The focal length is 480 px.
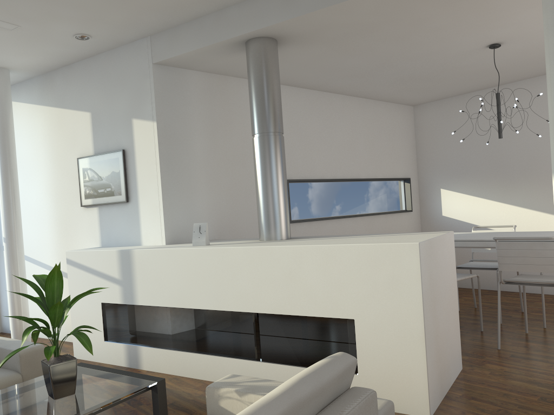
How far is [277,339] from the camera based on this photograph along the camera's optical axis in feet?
8.99

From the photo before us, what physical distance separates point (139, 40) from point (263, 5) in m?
1.12

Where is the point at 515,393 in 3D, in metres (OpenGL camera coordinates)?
(1.24, -0.91, -2.51)

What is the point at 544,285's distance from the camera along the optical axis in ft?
10.4

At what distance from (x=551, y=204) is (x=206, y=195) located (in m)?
3.43

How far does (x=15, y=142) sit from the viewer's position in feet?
15.0

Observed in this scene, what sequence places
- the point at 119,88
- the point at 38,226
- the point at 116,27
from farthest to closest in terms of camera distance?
the point at 38,226
the point at 119,88
the point at 116,27

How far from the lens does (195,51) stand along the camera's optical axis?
11.1 ft

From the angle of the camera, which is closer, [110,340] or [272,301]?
[272,301]

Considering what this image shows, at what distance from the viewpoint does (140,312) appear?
335cm

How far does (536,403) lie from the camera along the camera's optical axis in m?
2.37

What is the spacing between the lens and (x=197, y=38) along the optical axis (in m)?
3.32

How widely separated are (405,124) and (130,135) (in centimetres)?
339

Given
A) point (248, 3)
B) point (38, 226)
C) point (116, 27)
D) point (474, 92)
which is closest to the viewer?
point (248, 3)

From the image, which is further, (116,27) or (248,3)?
(116,27)

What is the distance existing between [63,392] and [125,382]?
27cm

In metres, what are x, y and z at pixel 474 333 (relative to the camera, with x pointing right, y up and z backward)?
(1.51, -0.87, -3.67)

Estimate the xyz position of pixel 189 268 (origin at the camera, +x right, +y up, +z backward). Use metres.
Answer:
(-0.56, -0.31, -3.06)

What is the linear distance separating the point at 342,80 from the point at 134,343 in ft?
9.46

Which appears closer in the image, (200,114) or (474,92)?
(200,114)

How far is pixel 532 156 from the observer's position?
192 inches

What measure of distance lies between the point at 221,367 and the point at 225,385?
41.2 inches

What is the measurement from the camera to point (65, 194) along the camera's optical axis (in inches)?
165
